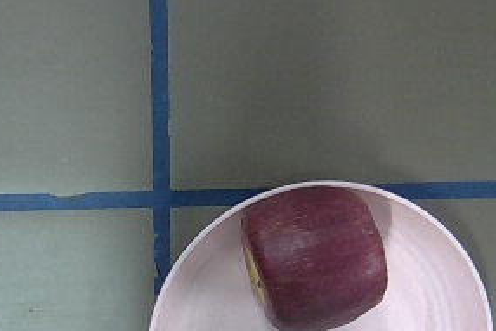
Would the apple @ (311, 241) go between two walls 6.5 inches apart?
Yes
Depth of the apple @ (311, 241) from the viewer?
The depth is 39.8 centimeters.
